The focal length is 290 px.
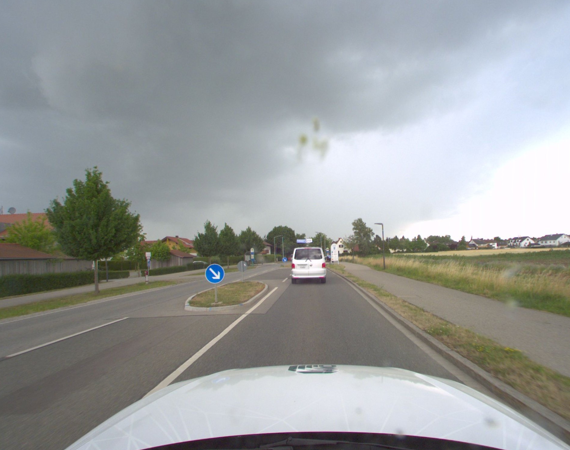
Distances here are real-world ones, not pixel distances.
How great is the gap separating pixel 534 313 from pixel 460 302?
195 cm

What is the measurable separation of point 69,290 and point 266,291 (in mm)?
17722

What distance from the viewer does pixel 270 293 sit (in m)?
11.7

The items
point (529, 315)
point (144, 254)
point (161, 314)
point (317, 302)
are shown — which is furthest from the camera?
point (144, 254)

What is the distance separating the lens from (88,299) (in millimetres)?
16255

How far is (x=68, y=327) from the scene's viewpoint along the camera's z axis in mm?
7505

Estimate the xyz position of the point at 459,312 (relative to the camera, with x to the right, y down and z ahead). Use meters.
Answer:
(4.30, 2.10, 6.69)

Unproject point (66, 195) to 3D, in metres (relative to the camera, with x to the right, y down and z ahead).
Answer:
(-11.99, -1.52, 17.60)

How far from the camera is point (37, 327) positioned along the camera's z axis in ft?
25.6

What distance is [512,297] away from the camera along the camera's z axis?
8235mm

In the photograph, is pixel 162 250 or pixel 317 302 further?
pixel 162 250

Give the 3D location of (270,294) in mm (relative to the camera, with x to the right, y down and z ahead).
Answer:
(-510, 2730, 11399)

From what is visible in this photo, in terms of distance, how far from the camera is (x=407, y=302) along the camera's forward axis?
813cm

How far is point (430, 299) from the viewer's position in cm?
882

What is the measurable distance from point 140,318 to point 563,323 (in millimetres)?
9876

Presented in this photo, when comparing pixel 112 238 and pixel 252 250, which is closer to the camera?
pixel 112 238

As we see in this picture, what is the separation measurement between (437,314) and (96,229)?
60.3ft

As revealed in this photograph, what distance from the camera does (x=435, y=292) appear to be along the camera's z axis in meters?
10.4

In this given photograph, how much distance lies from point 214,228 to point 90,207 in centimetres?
2071

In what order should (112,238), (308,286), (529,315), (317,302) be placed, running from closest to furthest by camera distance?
1. (529,315)
2. (317,302)
3. (308,286)
4. (112,238)

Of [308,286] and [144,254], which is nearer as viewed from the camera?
[308,286]

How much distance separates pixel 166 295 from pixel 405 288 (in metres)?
10.7

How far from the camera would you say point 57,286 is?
22.6 metres
